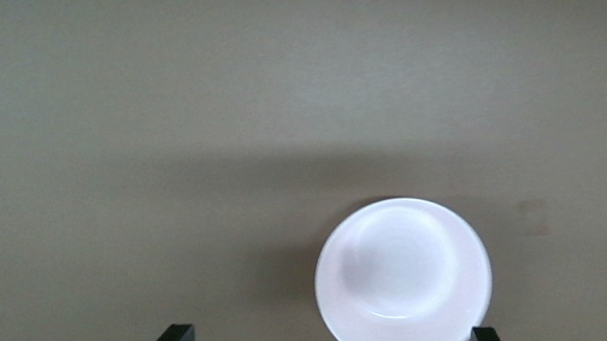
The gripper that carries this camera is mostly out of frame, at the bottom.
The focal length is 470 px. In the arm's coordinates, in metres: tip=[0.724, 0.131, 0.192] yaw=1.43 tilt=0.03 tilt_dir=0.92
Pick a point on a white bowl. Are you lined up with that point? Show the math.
White bowl: pixel (404, 269)
Spot straight below the gripper: (344, 215)
Offset right in the image ≈ 0.045 m
Offset up in the image ≈ -0.041 m
Image right, in the arm's axes = (cos(yaw), sin(yaw)) = (cos(1.43), sin(1.43)) = (0.140, 0.990)
Image up, in the arm's axes = (-sin(yaw), cos(yaw)) = (-0.990, 0.140)
Move = offset right × image right + offset up × image up = 0.045 × (0.140, 0.990) + (-0.041) × (-0.990, 0.140) = (0.047, 0.039) m
Goal = tip + move = (0.724, 0.131) + (0.047, 0.039) = (0.771, 0.170) m
Length of the move = √(0.047² + 0.039²) = 0.061 m
Lined up (within 0.02 m)? 0.061 ≥ 0.02, so no
